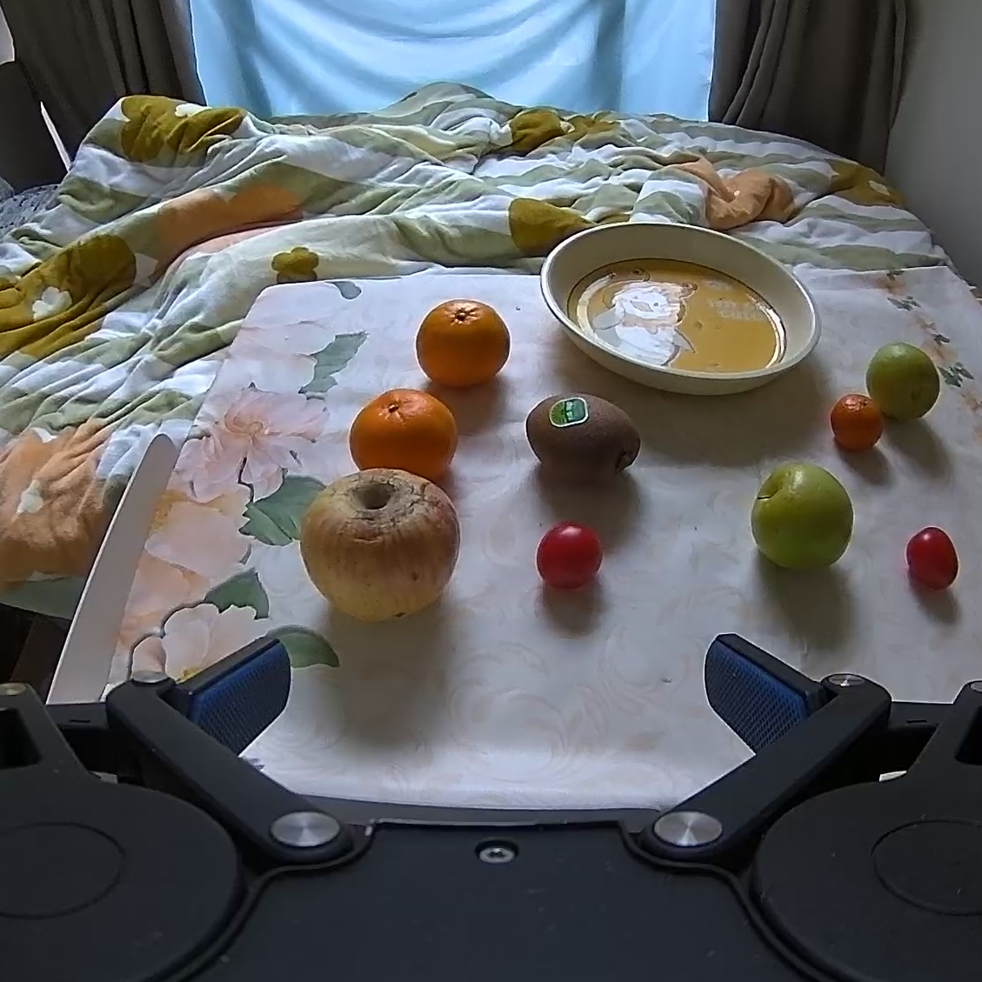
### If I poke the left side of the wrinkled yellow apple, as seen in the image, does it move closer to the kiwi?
yes

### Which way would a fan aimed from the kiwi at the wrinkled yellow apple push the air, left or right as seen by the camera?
left

